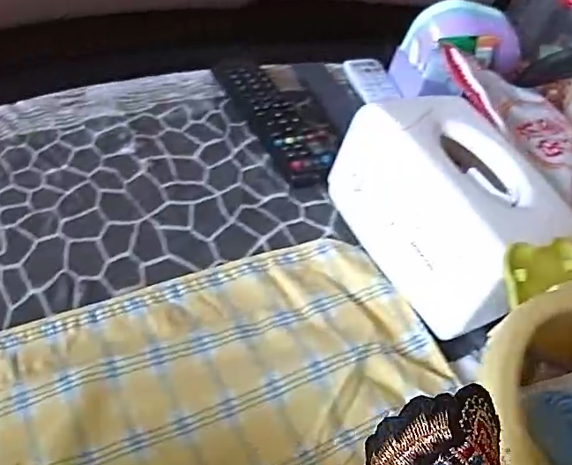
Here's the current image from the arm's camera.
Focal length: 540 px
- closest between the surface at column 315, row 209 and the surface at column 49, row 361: the surface at column 49, row 361
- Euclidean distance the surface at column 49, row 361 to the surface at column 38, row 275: 7 cm
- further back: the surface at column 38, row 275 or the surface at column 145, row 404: the surface at column 38, row 275
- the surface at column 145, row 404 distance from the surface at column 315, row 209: 21 cm
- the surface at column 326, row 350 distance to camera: 34 cm
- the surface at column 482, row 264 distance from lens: 31 cm
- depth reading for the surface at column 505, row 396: 16 cm
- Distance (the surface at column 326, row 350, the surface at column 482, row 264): 11 cm
